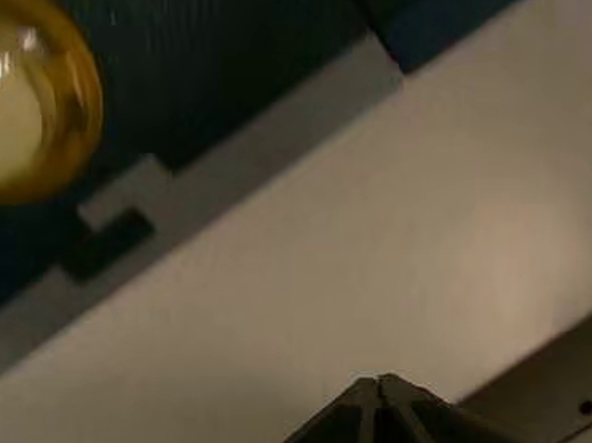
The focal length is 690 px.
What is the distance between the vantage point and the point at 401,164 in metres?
0.213

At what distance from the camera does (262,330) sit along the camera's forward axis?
23.5cm

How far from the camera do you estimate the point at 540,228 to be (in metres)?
0.226

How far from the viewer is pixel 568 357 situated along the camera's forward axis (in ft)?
1.164

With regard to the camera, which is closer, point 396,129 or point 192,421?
point 396,129

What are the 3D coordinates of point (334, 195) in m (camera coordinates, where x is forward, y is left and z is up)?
(0.216, -0.012, 0.008)

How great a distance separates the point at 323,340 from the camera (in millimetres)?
239

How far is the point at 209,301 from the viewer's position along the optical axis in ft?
0.749

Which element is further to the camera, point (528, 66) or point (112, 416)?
point (112, 416)

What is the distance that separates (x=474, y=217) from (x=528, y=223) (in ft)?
0.063

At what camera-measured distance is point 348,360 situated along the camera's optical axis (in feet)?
0.798

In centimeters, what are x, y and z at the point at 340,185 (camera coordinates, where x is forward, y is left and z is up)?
(21.4, -1.4, 1.1)

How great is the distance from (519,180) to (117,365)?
0.147 meters

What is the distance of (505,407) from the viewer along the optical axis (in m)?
0.360

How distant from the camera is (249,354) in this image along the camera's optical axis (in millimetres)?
238

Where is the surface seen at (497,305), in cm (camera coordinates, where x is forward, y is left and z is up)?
(23.8, -7.1, -3.0)

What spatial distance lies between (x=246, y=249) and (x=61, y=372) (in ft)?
0.255

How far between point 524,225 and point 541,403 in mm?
181

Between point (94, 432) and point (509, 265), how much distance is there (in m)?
0.159
